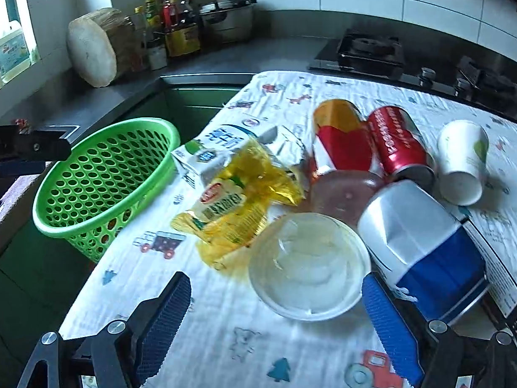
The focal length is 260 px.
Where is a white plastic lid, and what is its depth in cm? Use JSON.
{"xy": [308, 265], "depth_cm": 18.9}
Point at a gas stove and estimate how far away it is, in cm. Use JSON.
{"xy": [359, 54], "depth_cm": 63.6}
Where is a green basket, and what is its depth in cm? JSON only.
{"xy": [117, 170], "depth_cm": 45.2}
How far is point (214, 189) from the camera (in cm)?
18.4
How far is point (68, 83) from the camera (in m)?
0.707
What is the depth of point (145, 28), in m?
0.691
